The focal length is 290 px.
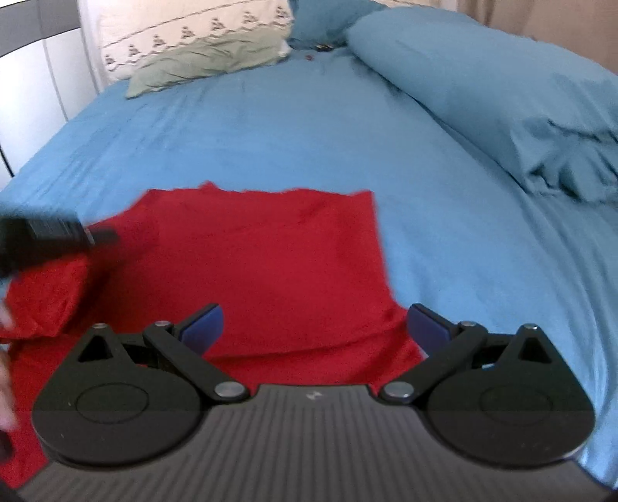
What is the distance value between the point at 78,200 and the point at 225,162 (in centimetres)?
34.8

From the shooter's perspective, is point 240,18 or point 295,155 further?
point 240,18

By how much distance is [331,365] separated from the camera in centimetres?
20.6

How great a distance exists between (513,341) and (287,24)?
146.9 centimetres

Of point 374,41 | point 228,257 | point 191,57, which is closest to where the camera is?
point 228,257

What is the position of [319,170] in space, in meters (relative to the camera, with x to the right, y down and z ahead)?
(0.009, -0.111, 0.412)

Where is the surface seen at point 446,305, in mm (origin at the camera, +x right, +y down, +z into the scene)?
(123, 55, 242)

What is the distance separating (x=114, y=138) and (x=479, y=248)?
0.922 m

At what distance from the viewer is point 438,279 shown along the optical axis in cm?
26.2

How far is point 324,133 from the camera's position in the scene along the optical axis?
19.55 inches

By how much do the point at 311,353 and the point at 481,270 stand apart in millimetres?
192

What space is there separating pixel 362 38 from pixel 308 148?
593 millimetres

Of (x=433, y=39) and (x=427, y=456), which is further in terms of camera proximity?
(x=433, y=39)

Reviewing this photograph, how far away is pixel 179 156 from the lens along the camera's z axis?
0.501 m

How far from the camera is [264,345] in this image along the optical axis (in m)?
0.220

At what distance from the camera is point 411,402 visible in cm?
5.4

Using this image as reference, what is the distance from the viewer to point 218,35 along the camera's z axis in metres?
1.040

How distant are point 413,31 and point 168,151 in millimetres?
628

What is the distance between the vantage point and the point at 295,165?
428mm

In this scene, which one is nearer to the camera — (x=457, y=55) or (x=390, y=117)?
(x=457, y=55)

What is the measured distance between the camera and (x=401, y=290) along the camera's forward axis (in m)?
0.260

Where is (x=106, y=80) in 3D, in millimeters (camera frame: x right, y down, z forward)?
(-1174, -937, 1095)

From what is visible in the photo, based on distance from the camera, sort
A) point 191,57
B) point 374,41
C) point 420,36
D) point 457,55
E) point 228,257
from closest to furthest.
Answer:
point 228,257
point 457,55
point 420,36
point 374,41
point 191,57
